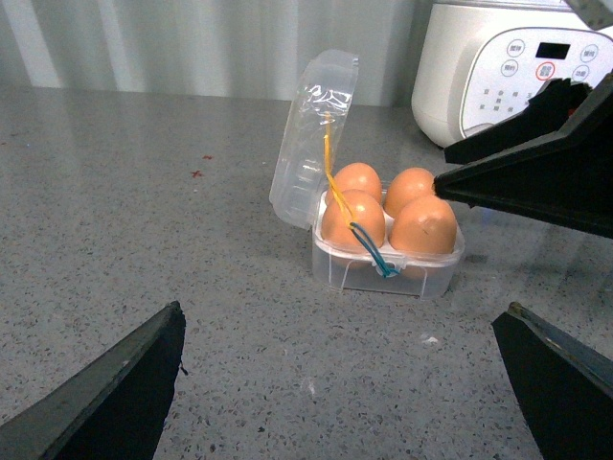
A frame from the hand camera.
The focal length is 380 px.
What depth does the camera see the box @ (388, 269) at?
(A) 0.235 meters (B) 0.140 meters (C) 0.394 meters (D) 0.084 meters
(A)
Say whether the point at (261, 227) is located less than 0.6 meters from the camera that shot this.
(A) Yes (B) No
(A)
Seen from the camera, which is farther off, the point at (332, 295) or the point at (24, 400)?
(A) the point at (24, 400) (B) the point at (332, 295)
(B)
